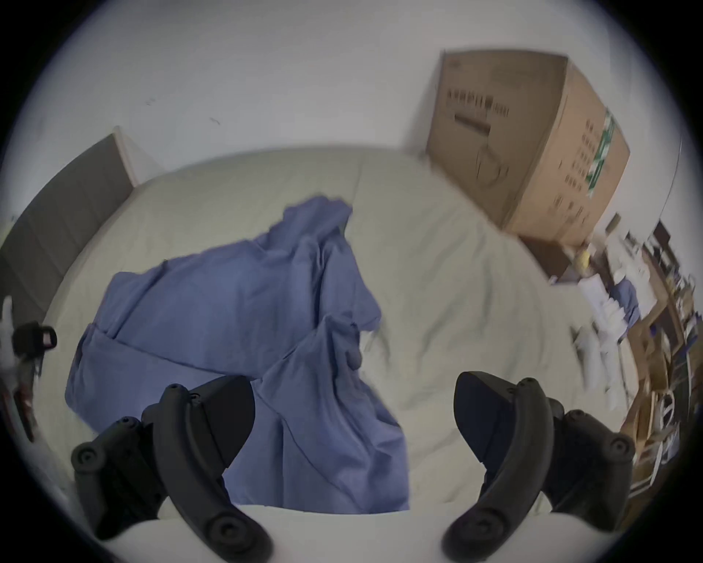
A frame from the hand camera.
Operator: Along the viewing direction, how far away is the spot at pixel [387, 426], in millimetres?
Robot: I'd estimate 154 millimetres.
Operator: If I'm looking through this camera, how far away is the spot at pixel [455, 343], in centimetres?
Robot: Around 24.8 centimetres.
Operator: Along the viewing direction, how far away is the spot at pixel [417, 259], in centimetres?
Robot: About 33.7 centimetres from the camera.
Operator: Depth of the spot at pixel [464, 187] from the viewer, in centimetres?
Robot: Roughly 56.8 centimetres from the viewpoint.
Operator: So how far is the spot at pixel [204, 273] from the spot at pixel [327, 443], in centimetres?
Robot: That's roughly 29.7 centimetres.
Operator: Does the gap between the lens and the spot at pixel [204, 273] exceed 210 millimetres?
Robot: yes
